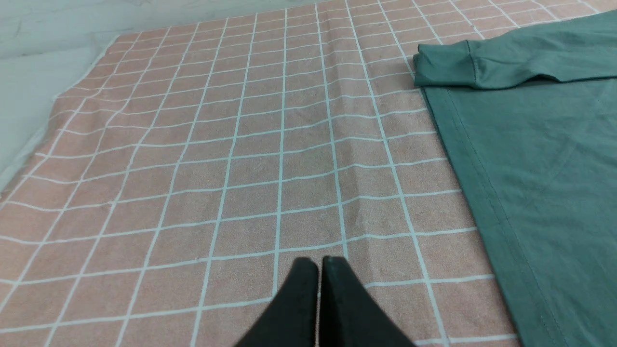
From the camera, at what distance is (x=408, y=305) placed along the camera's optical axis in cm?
25.3

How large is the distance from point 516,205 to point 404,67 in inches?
9.35

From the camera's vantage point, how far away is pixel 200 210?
0.346m

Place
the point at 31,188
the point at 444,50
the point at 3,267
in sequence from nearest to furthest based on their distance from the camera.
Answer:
the point at 3,267
the point at 31,188
the point at 444,50

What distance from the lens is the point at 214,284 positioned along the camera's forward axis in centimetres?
28.7

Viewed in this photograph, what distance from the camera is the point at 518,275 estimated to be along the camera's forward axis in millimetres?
259

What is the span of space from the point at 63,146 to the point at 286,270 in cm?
29.6

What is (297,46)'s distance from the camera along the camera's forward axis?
1.903 feet

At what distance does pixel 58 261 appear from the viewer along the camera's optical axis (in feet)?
1.062

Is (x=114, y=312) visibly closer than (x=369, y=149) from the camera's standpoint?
Yes

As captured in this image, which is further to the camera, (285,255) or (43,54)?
(43,54)

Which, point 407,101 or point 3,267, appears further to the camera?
point 407,101

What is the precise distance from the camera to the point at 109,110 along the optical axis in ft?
1.665

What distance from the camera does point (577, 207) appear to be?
0.965ft

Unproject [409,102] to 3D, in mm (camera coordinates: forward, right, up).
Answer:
(429, 97, 76)

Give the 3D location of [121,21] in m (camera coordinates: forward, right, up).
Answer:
(0.715, -0.309, 0.257)

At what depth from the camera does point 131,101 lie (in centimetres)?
51.8

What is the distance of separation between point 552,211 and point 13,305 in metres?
0.369

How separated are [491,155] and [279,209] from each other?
17.4 centimetres

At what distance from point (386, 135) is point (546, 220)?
0.490 feet

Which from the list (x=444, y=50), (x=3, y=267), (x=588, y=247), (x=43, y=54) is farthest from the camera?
(x=43, y=54)

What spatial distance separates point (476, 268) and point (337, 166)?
0.464 feet

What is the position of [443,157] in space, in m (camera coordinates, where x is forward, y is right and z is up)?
(0.355, 0.108, 0.018)
